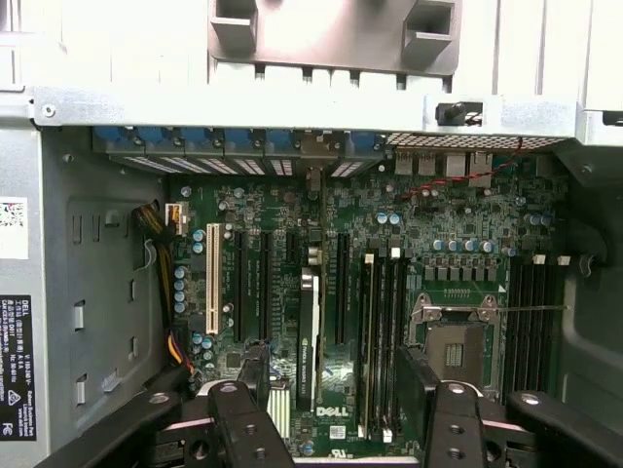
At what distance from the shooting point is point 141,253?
26.0 cm

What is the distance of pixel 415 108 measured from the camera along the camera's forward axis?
0.156 m

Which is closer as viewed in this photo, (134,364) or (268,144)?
(268,144)

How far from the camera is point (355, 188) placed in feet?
1.004

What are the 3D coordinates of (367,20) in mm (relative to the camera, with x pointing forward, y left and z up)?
(312, -47, 179)

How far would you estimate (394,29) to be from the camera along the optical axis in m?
0.314

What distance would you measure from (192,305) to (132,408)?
8.70 inches

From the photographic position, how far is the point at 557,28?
0.322 meters

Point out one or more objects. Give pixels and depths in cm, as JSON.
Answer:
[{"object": "gpu", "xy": [309, 327], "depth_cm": 23.9}]

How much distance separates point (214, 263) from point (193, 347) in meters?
0.071

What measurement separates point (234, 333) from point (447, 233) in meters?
0.190

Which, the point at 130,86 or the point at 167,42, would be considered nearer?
the point at 130,86

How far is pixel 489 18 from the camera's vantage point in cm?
32.1

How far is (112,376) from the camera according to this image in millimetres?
223

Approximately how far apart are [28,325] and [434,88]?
32.2 cm

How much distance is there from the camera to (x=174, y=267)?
30.4 centimetres

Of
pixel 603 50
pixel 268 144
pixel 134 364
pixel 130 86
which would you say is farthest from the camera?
pixel 603 50

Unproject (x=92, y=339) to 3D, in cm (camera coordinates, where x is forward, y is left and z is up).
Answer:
(20.1, 11.5, -5.3)
